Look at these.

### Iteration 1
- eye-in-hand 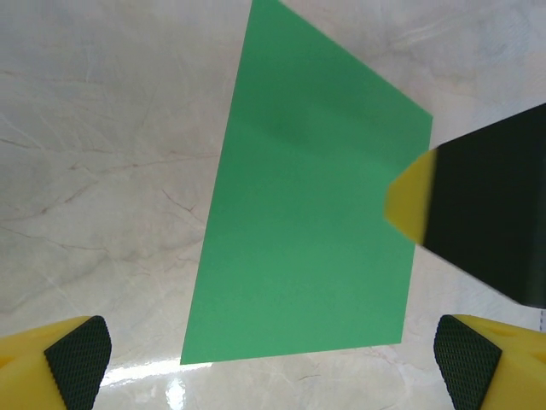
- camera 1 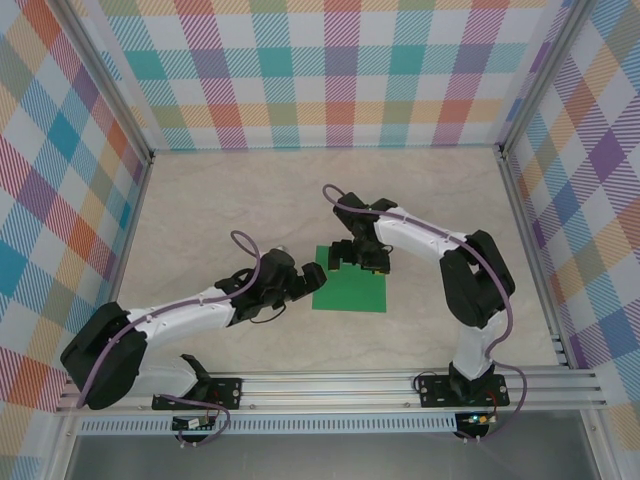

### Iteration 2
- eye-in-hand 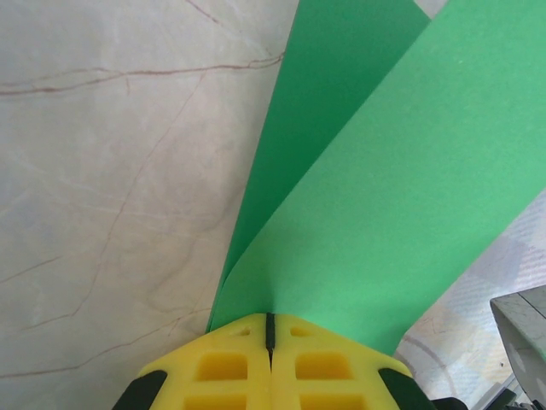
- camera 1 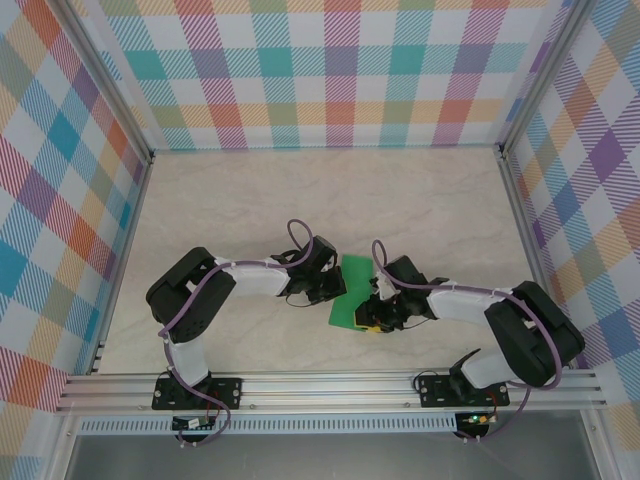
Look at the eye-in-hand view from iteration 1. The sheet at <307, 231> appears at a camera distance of 7.8 in.
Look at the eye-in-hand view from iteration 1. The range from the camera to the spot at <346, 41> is 8.4 in.
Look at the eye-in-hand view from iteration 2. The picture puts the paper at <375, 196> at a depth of 4.0 in.
